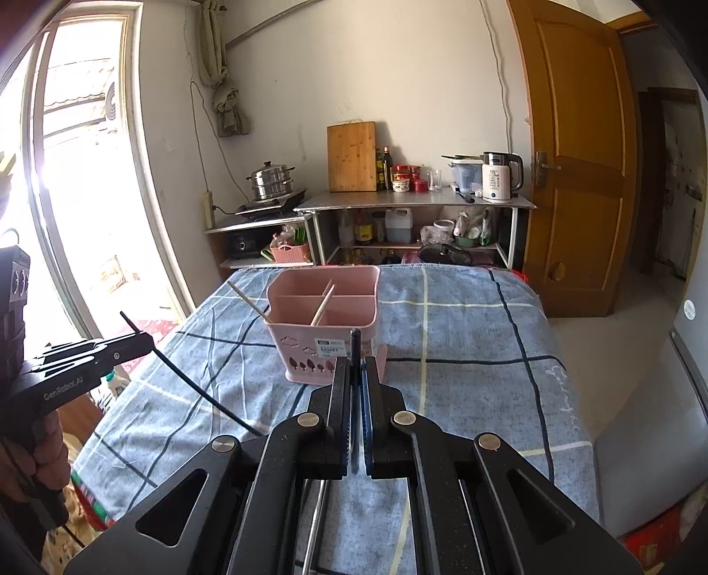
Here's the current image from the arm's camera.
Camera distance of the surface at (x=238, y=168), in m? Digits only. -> 1.696
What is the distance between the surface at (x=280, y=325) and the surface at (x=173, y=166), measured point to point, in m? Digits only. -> 1.481
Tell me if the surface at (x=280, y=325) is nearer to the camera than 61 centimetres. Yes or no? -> Yes
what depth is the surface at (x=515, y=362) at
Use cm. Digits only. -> 35.1
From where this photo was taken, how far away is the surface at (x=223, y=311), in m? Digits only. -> 0.591
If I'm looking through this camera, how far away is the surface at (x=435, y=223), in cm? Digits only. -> 158.9
